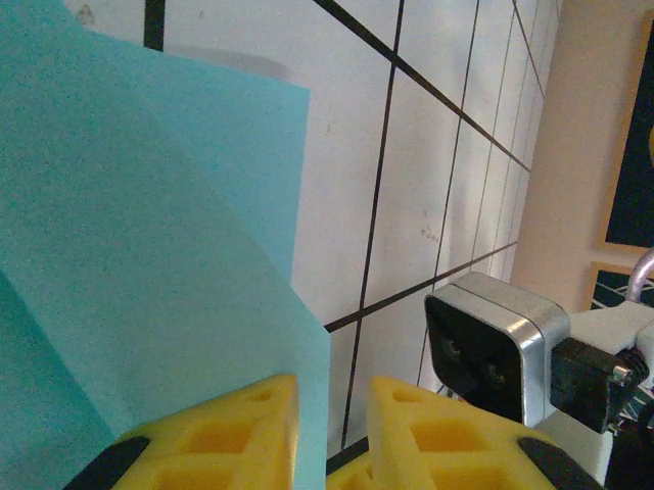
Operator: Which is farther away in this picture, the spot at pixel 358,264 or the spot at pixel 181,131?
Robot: spot at pixel 358,264
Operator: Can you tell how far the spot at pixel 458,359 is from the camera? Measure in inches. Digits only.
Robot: 6.1
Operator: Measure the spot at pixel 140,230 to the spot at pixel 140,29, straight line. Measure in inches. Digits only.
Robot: 1.4
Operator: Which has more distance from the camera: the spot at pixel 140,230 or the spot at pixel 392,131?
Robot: spot at pixel 392,131
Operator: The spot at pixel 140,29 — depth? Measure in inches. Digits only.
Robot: 2.7
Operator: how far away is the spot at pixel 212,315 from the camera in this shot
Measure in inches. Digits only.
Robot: 3.0
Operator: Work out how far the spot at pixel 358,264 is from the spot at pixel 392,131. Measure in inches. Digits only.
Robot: 2.2
